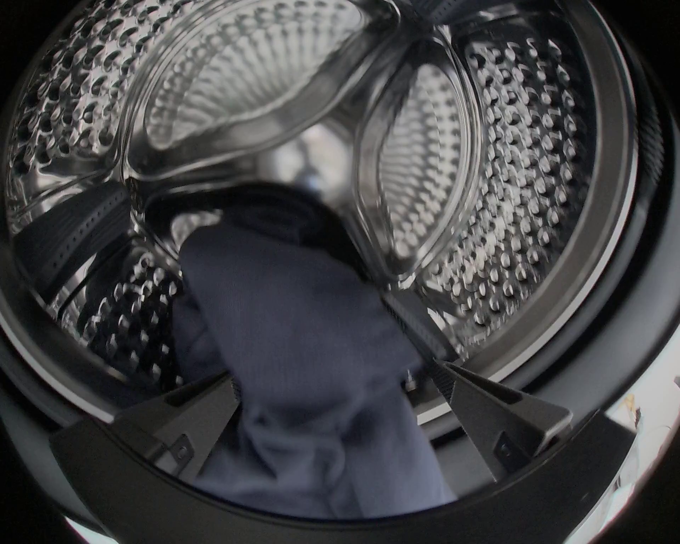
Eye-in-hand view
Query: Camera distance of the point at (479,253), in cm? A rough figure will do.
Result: Looks like 24 cm.
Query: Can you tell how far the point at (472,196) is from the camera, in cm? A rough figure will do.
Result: Roughly 25 cm.
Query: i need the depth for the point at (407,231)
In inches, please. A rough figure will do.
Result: Maybe 11 in.
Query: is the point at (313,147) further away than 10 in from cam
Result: No.
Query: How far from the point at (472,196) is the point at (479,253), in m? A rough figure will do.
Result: I'd say 0.09 m.
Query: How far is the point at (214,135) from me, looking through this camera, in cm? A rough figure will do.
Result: I'd estimate 14 cm.
